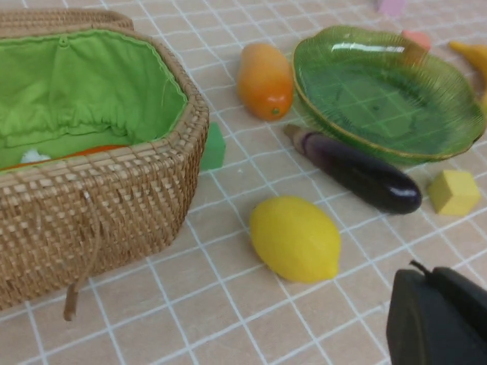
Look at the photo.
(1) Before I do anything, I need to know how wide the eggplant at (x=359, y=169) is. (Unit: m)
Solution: 0.040 m
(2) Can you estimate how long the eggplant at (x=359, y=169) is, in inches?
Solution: 6.8 in
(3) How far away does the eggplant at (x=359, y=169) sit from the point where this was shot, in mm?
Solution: 465 mm
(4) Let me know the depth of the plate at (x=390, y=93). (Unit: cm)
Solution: 65.4 cm
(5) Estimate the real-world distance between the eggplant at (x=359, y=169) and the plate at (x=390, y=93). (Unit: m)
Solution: 0.239 m
